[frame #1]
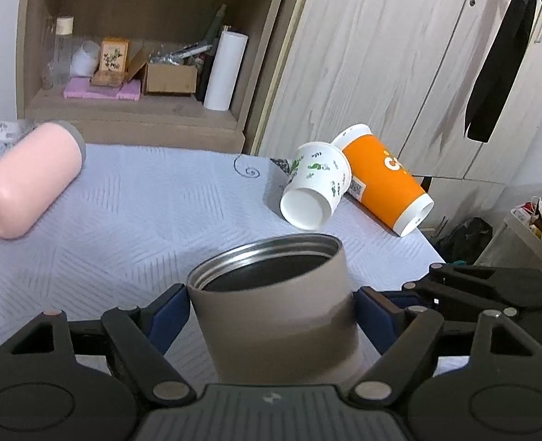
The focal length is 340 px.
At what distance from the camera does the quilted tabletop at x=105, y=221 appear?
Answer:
Approximately 0.26 m.
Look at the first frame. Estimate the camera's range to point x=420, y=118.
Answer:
Approximately 0.75 m.
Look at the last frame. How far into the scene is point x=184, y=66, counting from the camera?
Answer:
Approximately 0.68 m.
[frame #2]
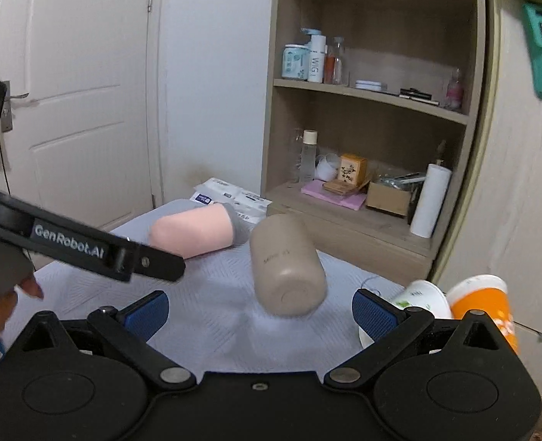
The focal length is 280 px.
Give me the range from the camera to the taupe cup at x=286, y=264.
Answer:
Approximately 0.26 m.
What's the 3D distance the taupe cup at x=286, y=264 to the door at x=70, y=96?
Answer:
Approximately 1.16 m.
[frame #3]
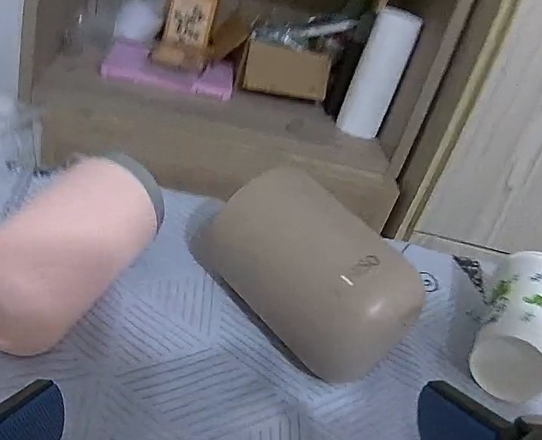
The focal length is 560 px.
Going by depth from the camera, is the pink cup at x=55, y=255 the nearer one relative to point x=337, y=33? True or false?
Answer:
True.
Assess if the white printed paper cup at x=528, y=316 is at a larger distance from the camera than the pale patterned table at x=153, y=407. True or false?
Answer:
True.
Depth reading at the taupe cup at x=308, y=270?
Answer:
Approximately 0.25 m.
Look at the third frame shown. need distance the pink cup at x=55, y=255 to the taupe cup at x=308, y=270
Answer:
Approximately 0.11 m.
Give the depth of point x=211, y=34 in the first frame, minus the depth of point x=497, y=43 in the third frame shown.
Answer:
0.21 m.
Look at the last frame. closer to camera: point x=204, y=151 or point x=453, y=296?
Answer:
Point x=453, y=296.
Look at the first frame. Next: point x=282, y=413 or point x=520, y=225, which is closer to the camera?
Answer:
Point x=282, y=413.
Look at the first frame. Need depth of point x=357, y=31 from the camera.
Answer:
Approximately 0.56 m.
